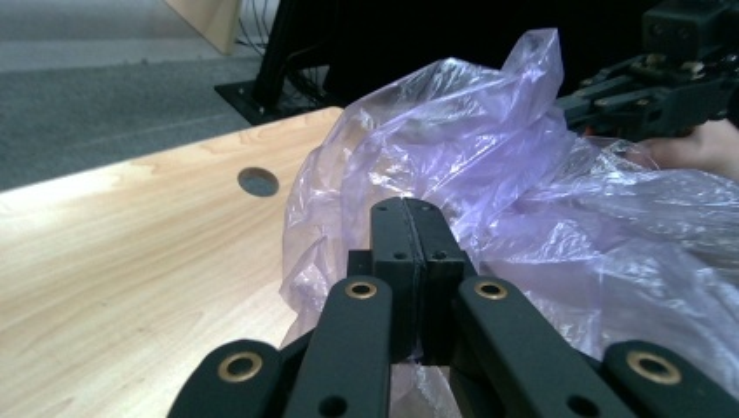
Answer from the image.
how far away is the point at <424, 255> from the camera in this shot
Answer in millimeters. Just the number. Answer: 81
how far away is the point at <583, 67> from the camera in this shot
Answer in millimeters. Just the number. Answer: 1018
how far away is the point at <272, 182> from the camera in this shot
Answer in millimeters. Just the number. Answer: 464
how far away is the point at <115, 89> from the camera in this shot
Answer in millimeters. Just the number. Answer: 1400
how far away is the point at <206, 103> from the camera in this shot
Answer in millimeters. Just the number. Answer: 1564
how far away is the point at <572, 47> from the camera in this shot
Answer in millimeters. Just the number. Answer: 1015
